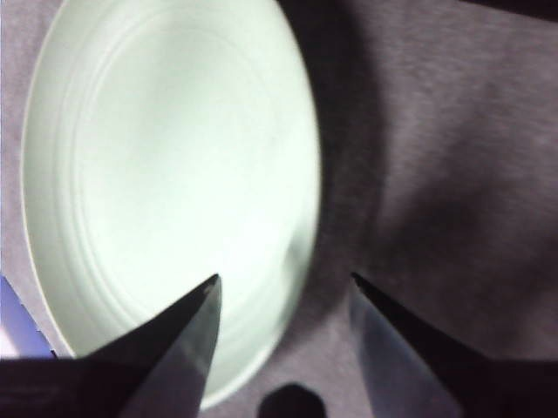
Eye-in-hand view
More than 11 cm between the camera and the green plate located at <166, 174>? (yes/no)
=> Yes.
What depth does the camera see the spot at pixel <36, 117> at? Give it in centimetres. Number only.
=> 23.2
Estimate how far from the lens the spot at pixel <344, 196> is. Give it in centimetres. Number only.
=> 14.4
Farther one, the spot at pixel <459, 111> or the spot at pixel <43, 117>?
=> spot at pixel <43, 117>
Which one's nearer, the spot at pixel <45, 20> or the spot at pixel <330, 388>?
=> spot at pixel <330, 388>
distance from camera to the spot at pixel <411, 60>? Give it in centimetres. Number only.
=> 13.0
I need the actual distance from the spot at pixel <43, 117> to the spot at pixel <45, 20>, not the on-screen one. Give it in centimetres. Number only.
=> 9.2
